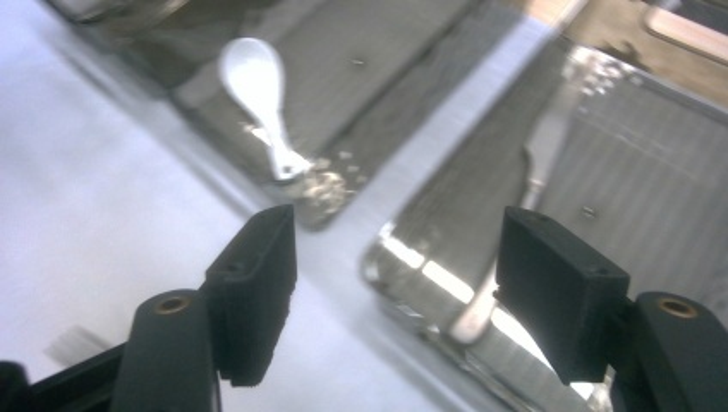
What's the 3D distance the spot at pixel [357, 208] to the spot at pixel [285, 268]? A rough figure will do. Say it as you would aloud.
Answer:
Sixteen centimetres.
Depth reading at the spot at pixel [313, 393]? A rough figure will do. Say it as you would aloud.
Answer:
Twenty-one centimetres.
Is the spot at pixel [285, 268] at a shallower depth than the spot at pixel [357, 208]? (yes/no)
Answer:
Yes.
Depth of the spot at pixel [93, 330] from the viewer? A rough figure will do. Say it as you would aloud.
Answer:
Twenty-three centimetres.
